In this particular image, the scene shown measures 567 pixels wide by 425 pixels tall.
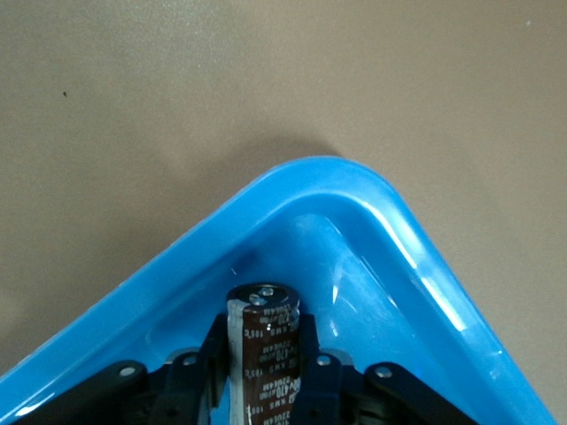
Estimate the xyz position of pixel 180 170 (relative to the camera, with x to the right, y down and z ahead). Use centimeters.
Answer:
(-4.5, -2.0, 14.6)

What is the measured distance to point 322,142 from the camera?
0.148 meters

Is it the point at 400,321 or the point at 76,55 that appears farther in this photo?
the point at 400,321

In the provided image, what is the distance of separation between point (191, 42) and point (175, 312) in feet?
0.377

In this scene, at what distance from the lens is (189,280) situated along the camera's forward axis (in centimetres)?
12.2

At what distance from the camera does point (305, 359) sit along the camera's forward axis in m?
0.123

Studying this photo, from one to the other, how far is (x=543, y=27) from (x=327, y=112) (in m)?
0.098

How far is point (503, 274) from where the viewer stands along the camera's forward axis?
164 mm

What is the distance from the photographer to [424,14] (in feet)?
0.461

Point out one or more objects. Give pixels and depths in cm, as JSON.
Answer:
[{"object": "capacitor", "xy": [265, 353], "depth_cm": 13.1}]

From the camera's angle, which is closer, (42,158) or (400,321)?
(42,158)

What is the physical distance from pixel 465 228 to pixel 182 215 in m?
0.129

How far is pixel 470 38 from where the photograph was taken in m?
0.143

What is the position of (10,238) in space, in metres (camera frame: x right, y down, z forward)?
(-0.119, 0.010, 0.147)

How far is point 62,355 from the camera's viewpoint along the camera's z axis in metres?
0.123

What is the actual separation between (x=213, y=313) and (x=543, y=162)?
0.541 ft

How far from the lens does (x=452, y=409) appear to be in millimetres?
93
